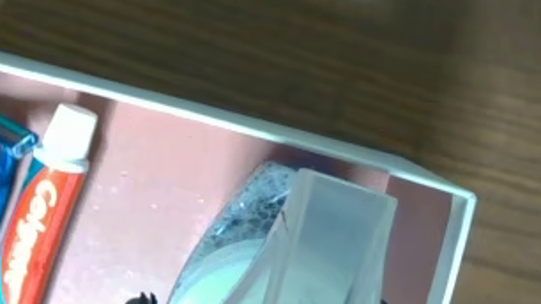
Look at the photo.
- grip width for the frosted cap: 1.7 cm
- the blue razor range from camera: 22.1 cm
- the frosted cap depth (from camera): 22.2 cm
